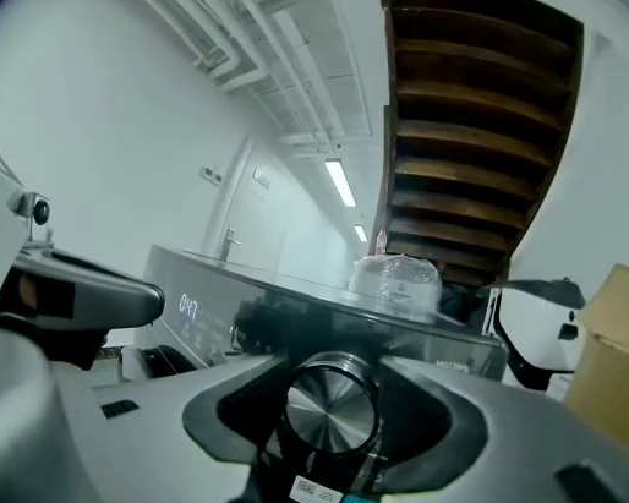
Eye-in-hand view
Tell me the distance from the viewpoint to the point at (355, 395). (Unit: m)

0.08 meters

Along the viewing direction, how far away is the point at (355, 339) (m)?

0.11 meters

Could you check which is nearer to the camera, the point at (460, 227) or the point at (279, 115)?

the point at (460, 227)

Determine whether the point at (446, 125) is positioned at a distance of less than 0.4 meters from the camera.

nope

